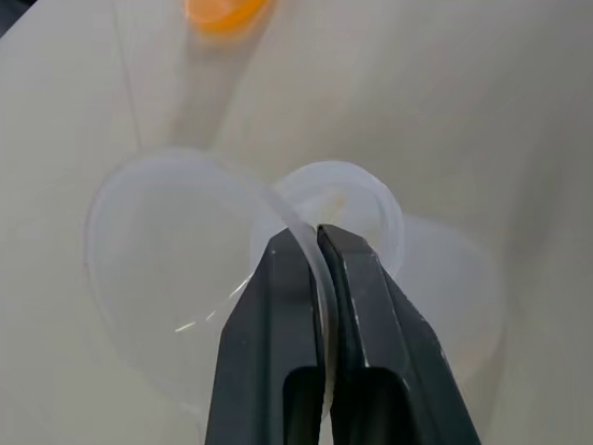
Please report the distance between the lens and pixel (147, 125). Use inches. Pixel (147, 125) sits about 15.5 inches away.
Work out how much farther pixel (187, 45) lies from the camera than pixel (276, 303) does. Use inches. Estimated 13.1 inches.
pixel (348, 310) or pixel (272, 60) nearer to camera Going with pixel (348, 310).
